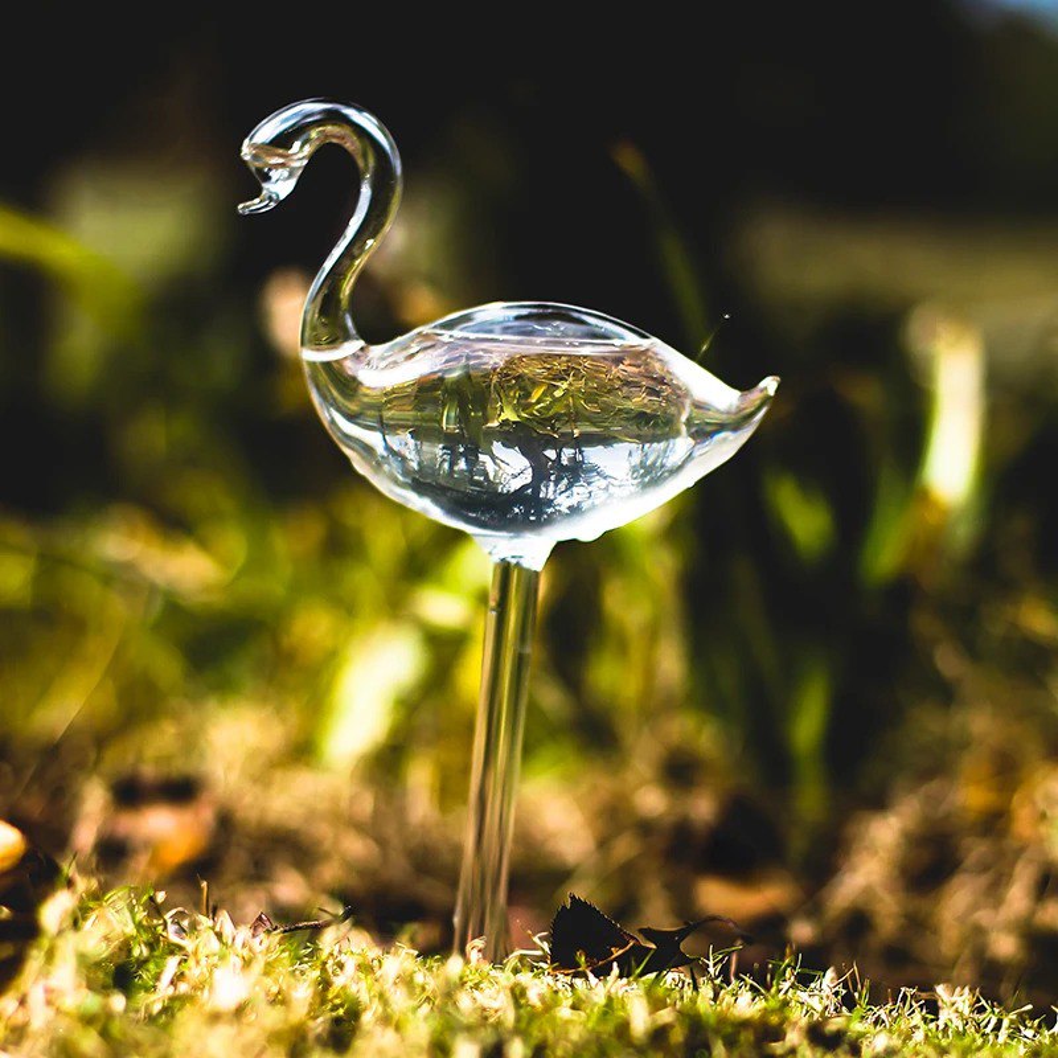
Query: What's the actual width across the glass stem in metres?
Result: About 0.012 metres
